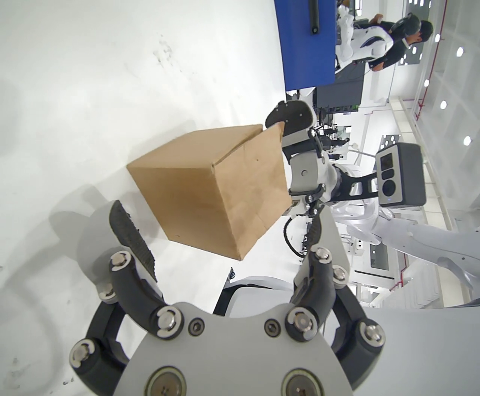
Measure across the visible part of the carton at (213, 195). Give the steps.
Actual size ≈ 11.8 cm
Edges: (147, 202), (286, 188)
Apparent size = √((286 − 147)² + (202 − 188)²) = 140 px
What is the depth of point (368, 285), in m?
5.452
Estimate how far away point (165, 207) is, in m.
0.139
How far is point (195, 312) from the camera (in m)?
0.062
